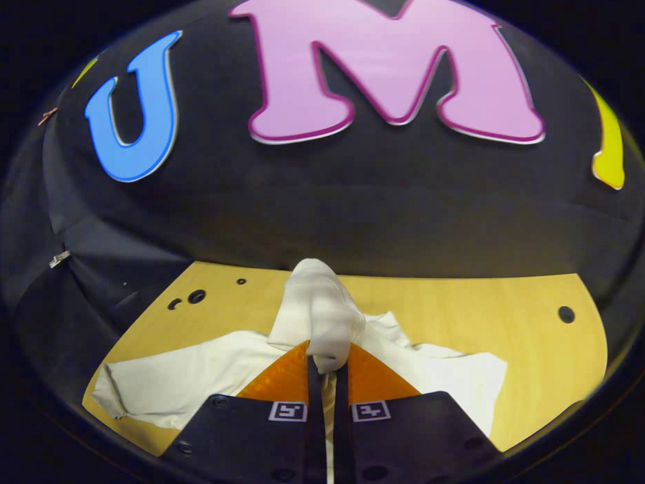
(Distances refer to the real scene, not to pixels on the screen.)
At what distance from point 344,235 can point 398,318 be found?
0.20 metres

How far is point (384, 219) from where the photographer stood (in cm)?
32.8

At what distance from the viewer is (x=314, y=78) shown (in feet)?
0.57

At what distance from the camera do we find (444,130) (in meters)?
0.20

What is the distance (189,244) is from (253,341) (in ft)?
1.07

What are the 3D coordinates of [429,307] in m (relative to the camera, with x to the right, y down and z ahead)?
(0.202, 0.141, 0.369)

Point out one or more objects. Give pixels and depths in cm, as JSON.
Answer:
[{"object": "table", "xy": [500, 316], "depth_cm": 29.7}]

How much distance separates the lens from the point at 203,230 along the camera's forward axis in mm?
430

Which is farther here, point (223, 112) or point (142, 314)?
point (142, 314)

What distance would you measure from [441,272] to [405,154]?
29.5 cm

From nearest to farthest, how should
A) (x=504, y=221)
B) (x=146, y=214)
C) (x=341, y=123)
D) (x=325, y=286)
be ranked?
(x=325, y=286), (x=341, y=123), (x=504, y=221), (x=146, y=214)

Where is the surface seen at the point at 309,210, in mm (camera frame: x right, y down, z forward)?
(-20, -56, 340)

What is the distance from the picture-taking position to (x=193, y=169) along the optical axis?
11.76 inches

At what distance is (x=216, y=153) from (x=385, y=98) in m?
0.24

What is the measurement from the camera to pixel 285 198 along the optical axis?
0.33 m

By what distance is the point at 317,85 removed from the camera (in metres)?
0.18

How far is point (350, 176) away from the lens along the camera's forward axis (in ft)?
0.91

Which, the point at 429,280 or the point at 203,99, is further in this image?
the point at 429,280
